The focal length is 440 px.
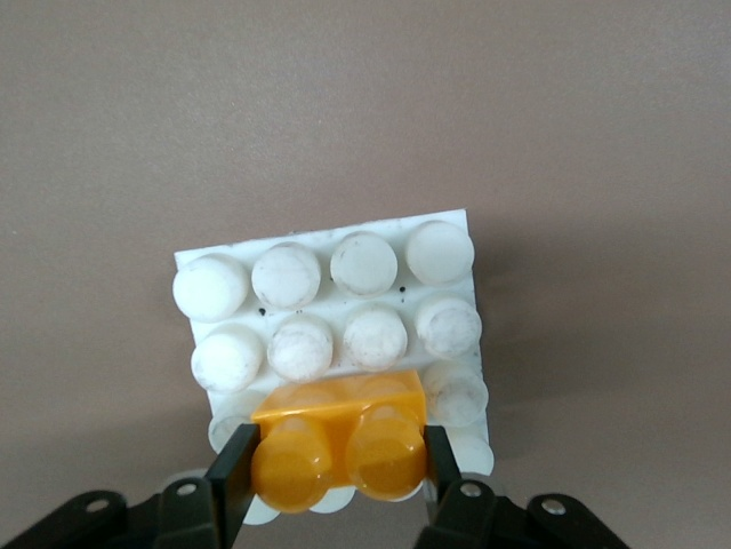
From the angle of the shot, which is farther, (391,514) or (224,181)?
(391,514)

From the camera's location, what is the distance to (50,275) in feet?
0.639

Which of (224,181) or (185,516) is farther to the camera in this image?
(224,181)

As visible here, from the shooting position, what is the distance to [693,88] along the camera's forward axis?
0.195 m

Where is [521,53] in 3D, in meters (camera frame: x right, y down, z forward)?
(0.065, -0.097, 0.189)

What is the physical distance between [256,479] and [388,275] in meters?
0.092

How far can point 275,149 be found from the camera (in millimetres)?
190

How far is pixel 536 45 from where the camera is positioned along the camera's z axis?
0.188m

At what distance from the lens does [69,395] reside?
20.6 cm

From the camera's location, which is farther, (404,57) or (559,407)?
(559,407)

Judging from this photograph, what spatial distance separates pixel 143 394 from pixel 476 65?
212 millimetres

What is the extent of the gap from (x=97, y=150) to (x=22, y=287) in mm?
71

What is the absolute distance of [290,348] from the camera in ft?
0.612

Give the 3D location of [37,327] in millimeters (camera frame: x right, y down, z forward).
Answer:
(-150, 22, 199)

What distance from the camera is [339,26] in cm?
18.3

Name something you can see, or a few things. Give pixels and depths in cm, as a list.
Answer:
- yellow block (342, 442): 15.7 cm

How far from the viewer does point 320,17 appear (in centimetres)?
18.1

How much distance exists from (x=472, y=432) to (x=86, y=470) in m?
0.186
